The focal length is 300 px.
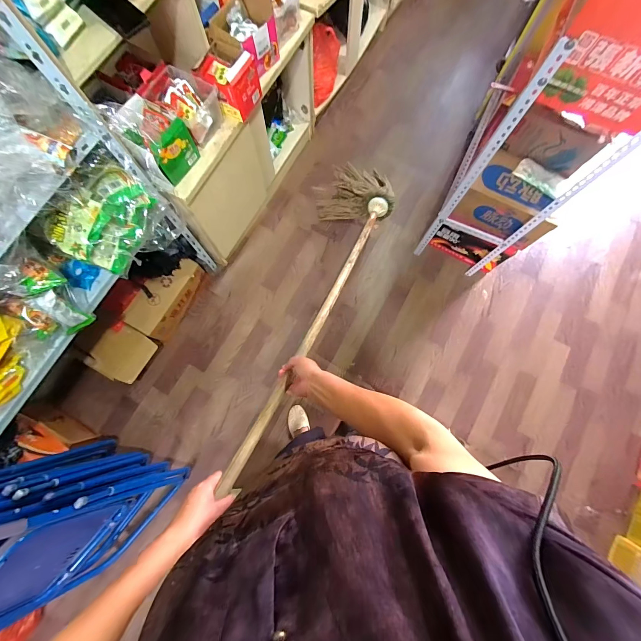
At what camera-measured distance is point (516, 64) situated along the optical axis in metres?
1.319

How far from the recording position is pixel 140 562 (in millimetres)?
413

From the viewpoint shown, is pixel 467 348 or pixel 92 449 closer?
pixel 92 449

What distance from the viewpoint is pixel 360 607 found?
0.587ft

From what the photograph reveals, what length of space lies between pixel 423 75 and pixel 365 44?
44.3cm

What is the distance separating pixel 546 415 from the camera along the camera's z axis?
1458 mm

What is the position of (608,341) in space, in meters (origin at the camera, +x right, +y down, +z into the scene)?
(1.445, 0.107, 1.515)

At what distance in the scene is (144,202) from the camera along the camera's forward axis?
93.9cm

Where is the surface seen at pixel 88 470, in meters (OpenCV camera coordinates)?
(-0.774, 0.501, 1.007)

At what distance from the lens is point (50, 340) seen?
947 millimetres

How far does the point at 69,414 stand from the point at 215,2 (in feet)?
5.700

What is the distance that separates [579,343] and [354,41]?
1.982 m

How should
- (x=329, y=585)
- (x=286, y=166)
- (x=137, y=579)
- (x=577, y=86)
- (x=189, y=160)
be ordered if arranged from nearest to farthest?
(x=329, y=585)
(x=137, y=579)
(x=577, y=86)
(x=189, y=160)
(x=286, y=166)

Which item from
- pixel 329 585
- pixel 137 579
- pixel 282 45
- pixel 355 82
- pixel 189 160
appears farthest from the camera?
pixel 355 82

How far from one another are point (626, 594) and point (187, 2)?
141.4 cm

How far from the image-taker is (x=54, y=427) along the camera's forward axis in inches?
51.92

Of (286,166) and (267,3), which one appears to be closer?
(267,3)

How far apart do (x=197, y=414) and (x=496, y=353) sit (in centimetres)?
147.4

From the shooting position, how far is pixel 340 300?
5.038ft

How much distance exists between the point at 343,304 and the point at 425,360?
489 mm

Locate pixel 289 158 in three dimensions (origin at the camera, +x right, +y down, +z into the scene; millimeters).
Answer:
(-173, -897, 1674)

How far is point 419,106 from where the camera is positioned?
185.0cm

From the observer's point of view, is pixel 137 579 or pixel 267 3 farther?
pixel 267 3
